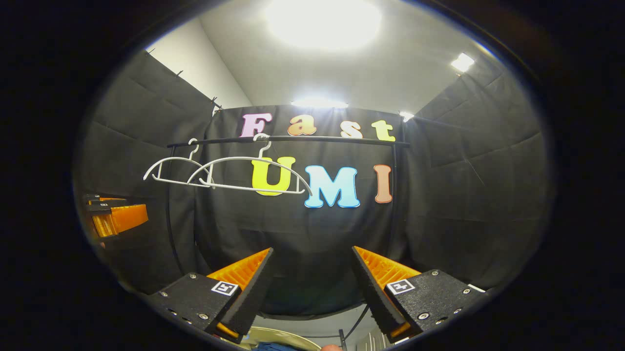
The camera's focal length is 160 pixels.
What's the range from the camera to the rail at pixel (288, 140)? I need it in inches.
The rail at pixel (288, 140) sits about 17.5 in away.
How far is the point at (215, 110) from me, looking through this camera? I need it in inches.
46.6 in from the camera.
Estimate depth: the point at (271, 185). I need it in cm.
Roughly 100.2 cm.
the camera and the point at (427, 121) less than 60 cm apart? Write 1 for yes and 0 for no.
0
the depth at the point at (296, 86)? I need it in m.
It's 2.221 m away.
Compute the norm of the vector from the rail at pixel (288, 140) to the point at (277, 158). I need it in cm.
Looks like 64.1 cm.
